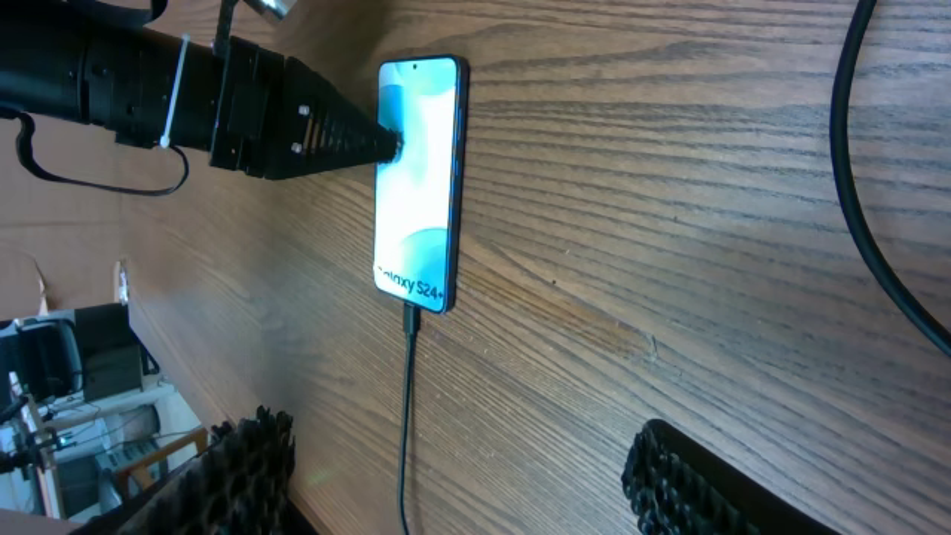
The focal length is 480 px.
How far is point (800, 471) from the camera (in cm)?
19.9
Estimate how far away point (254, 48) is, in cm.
23.6
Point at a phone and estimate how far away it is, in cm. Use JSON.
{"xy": [424, 82], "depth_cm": 29.5}
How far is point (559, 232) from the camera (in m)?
0.257
